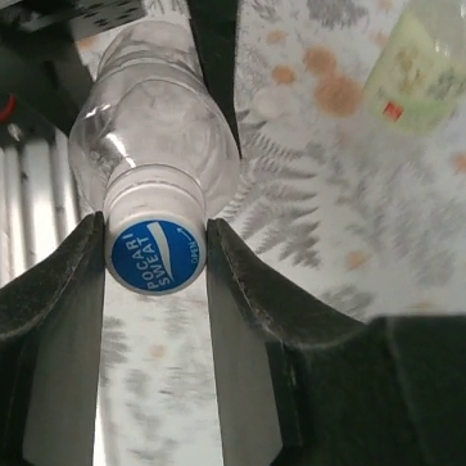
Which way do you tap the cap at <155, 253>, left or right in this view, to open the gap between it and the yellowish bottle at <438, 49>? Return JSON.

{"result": "left"}

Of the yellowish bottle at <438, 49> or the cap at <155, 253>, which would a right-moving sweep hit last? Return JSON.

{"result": "the yellowish bottle"}

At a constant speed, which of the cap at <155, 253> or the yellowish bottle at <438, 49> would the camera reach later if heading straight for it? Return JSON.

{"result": "the yellowish bottle"}

